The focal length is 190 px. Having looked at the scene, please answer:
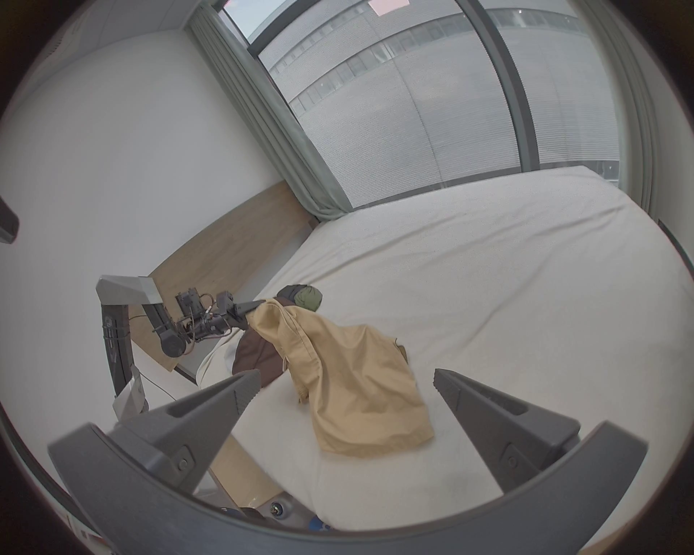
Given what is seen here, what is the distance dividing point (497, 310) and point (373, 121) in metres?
1.271

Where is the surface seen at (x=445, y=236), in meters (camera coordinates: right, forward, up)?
(0.364, 0.631, 0.155)

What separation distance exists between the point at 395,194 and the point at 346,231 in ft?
1.656

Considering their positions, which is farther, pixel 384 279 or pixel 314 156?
pixel 314 156

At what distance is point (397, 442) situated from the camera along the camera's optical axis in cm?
24.1

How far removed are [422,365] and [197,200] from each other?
1312mm

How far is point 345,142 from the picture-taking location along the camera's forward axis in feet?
3.729

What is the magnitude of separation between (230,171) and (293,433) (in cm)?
143.1

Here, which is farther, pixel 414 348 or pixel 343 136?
pixel 343 136

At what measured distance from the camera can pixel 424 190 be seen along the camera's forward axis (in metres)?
1.183

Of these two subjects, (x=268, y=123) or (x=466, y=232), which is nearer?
(x=466, y=232)

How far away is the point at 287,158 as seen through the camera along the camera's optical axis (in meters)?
1.182

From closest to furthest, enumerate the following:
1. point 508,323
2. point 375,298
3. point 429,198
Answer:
point 508,323 → point 375,298 → point 429,198

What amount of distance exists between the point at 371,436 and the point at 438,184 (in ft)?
4.526

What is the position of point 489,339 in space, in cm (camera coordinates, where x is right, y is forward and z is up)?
(28.8, 31.0, -12.2)

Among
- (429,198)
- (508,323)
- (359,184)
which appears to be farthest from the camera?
(359,184)

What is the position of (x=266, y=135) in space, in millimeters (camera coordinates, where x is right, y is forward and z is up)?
(-577, 1076, 1025)

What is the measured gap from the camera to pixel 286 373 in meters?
0.503

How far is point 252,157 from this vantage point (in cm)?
115.9

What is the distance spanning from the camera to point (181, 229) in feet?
2.591

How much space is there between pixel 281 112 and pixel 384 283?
133.1cm

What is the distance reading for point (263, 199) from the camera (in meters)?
1.179

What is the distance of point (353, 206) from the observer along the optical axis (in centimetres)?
146.2
